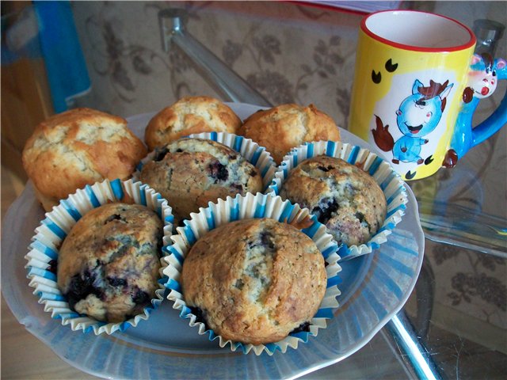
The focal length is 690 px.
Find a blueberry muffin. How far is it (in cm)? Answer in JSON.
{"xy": [254, 280], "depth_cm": 31.9}
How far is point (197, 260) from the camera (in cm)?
33.1
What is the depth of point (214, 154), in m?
0.381
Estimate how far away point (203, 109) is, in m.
0.424
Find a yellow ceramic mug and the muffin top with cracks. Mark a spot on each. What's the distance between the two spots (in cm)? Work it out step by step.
Yellow ceramic mug: pixel (410, 86), depth ≈ 38.3 cm
Muffin top with cracks: pixel (198, 174), depth ≈ 37.4 cm
Offset in the image plane ≈ 12.6 cm
Depth offset = 38.3 - 37.4 = 0.9 cm
Straight-line distance = √(offset in the image plane² + depth offset²) = √(12.6² + 0.9²) = 12.6 cm
